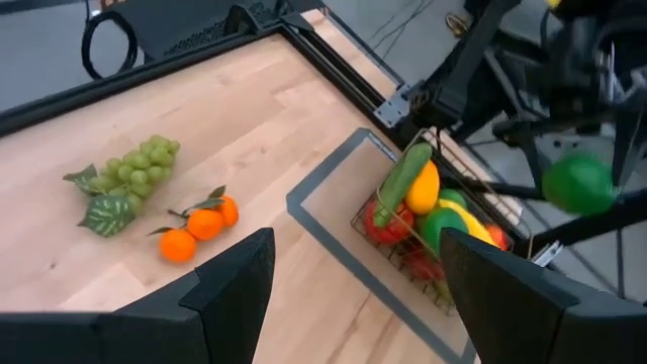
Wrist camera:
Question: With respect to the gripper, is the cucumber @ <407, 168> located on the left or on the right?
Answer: right

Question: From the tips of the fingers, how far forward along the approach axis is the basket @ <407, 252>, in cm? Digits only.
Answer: 35.6

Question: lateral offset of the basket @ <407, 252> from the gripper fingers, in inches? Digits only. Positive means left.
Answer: -4.7

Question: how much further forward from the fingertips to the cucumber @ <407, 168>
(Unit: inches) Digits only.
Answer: 15.5

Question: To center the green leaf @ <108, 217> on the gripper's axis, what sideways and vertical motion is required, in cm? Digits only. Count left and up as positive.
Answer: [+26.0, -10.7]

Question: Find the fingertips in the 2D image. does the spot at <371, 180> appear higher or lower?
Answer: higher

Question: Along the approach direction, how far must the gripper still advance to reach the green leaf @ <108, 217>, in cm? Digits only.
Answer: 23.9

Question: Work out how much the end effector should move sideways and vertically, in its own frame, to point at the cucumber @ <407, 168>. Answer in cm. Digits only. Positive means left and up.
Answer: [-11.6, -9.5]

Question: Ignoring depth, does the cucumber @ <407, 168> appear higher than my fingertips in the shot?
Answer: yes

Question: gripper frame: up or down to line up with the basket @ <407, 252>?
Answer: down

